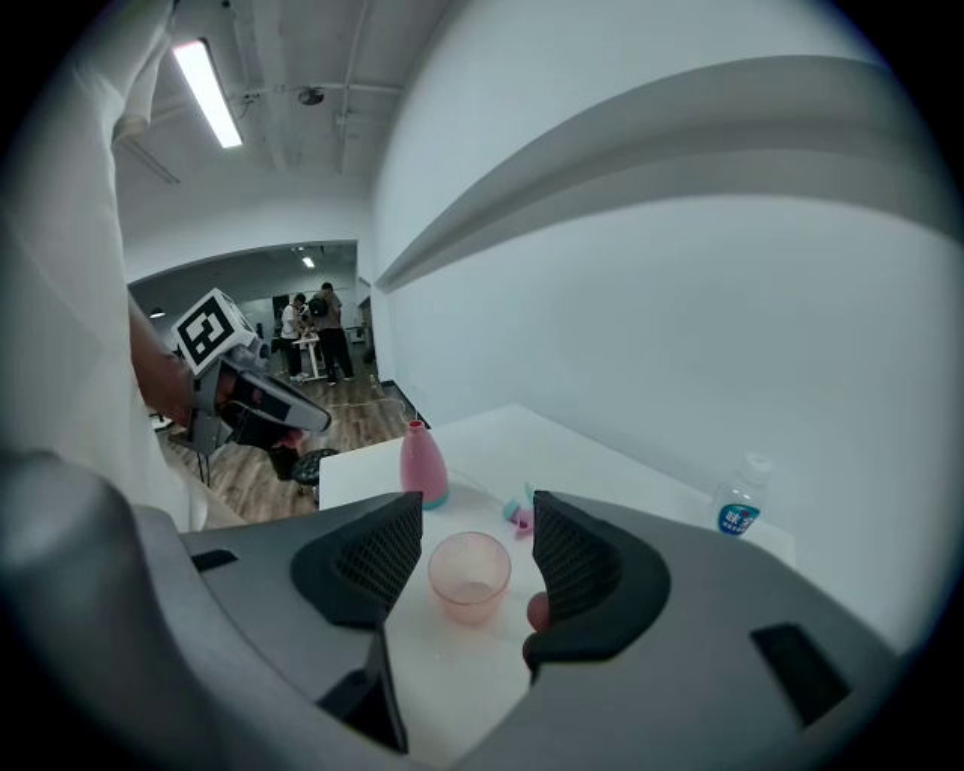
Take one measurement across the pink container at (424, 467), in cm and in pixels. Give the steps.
Actual span ≈ 6.7 cm
Opposite edges: (401, 465), (443, 465)
Span in the image = 443 − 401 = 42 px
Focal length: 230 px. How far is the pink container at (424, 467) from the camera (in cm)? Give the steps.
Depth = focal length × actual span ÷ span in the image = 230 × 6.7 ÷ 42 = 36.7 cm
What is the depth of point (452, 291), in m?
1.17
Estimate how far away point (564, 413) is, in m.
0.64
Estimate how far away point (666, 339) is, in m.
0.38
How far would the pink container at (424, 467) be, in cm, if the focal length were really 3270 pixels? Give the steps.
Depth = focal length × actual span ÷ span in the image = 3270 × 6.7 ÷ 42 = 521.6 cm
